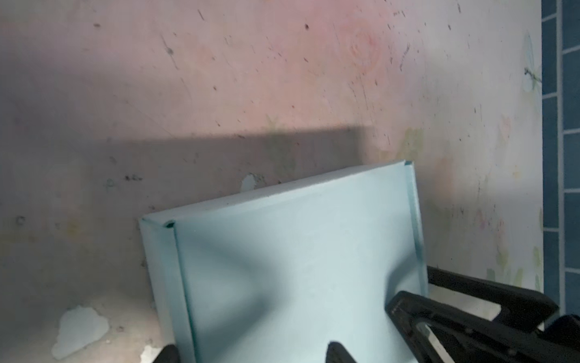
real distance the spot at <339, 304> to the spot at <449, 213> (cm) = 21.9
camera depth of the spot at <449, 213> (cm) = 30.4
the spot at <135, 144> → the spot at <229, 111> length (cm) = 5.2
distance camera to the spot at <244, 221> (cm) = 10.4
